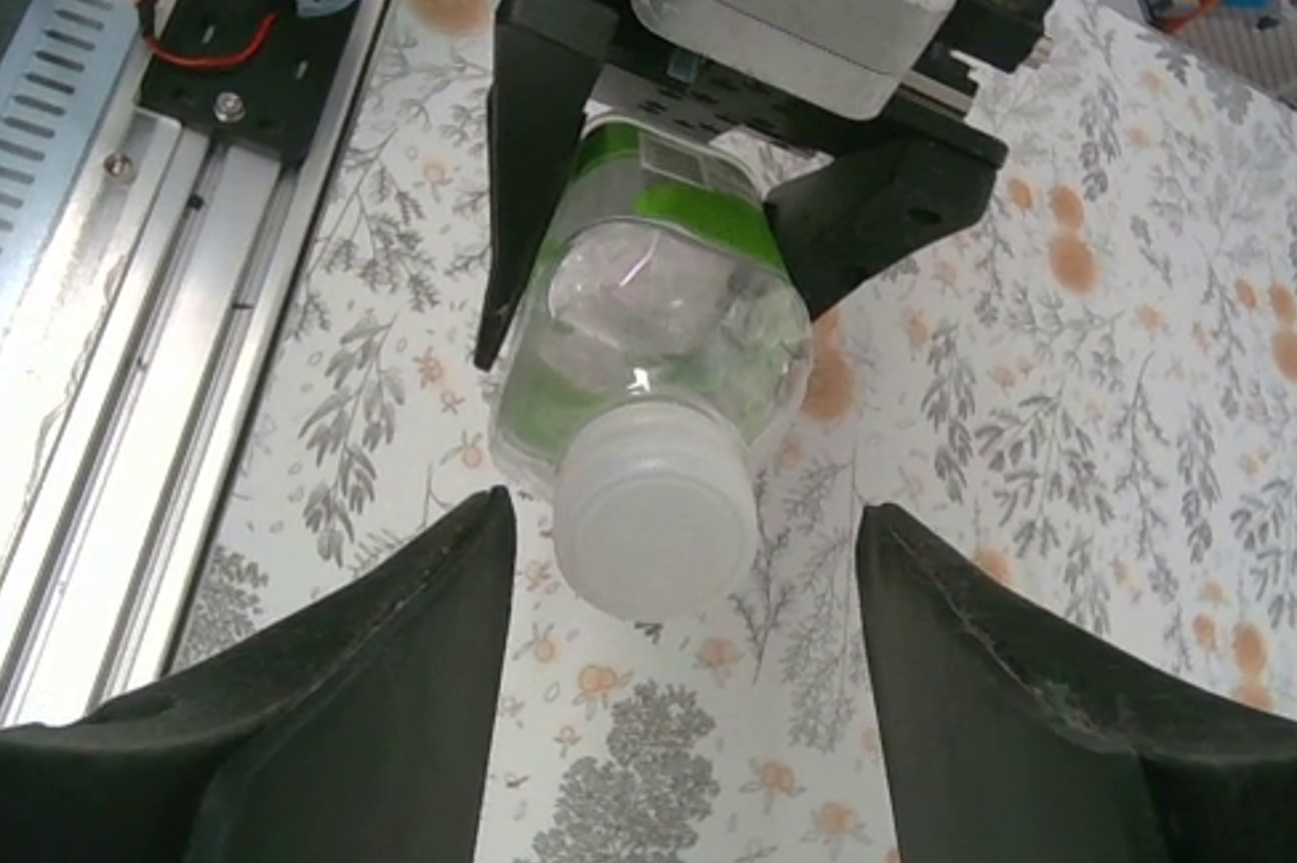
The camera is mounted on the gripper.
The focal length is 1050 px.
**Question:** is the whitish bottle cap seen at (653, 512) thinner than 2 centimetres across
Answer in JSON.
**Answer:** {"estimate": false}

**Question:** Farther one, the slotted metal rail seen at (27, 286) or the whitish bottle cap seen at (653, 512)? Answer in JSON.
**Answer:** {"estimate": "slotted metal rail"}

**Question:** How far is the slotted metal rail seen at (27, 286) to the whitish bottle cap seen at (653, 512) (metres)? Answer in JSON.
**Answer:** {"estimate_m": 0.354}

